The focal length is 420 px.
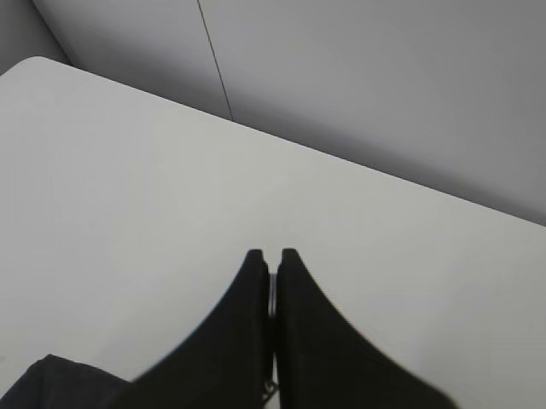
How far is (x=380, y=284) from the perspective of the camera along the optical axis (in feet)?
1.155

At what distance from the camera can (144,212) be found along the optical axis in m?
0.427

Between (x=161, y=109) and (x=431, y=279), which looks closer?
(x=431, y=279)

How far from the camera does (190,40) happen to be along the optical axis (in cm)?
46.9

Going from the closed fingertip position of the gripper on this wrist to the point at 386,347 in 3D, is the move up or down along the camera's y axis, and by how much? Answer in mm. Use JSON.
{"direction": "down", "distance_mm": 96}

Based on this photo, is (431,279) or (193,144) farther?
(193,144)

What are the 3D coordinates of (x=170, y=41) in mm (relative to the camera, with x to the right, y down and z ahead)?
(-123, -174, 494)

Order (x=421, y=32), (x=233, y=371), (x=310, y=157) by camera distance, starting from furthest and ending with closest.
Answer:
(x=310, y=157) → (x=421, y=32) → (x=233, y=371)

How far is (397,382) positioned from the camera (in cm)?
6.1

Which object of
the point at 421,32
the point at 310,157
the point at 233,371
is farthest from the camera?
the point at 310,157

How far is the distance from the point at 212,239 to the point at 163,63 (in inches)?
10.62

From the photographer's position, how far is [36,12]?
27.04 inches

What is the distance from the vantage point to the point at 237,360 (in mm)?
67

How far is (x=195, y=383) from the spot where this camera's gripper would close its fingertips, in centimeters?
6.1

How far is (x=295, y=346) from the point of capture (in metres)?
0.072

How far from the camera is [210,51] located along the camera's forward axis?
463 mm

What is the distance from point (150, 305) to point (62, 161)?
22.3 cm

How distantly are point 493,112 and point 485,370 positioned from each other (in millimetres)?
190

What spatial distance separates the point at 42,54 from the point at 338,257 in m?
0.639

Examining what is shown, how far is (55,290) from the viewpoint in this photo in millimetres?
389

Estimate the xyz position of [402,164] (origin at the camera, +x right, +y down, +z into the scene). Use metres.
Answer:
(0.130, -0.025, 0.428)

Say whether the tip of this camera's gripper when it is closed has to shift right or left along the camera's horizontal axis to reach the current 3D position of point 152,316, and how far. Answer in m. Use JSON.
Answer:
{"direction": "left", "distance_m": 0.104}

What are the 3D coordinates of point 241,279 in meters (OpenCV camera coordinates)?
(-0.008, 0.021, 0.097)

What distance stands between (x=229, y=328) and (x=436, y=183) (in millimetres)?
383

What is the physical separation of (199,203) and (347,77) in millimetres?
189

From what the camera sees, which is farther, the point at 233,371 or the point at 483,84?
the point at 483,84

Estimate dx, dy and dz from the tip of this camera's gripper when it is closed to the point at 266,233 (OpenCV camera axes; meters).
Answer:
(-0.007, 0.017, 0.273)
